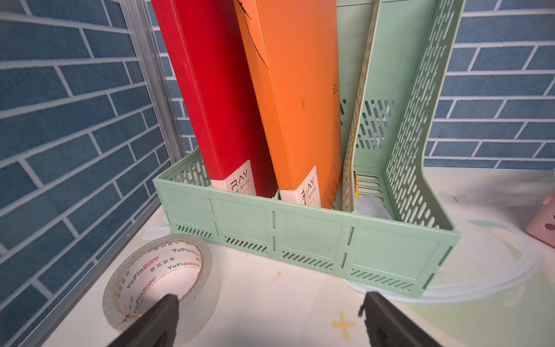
- If this photo were rotated 90 degrees counterclockwise, would the tape roll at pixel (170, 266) be below or above the yellow cross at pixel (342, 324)?
- below
- If the image's left-right axis were reversed, which side of the yellow cross would the tape roll be on: right or left?
- right
- With y pointing up, when moving the mouse from the yellow cross to the tape roll, is the vertical offset positive or negative?
- positive
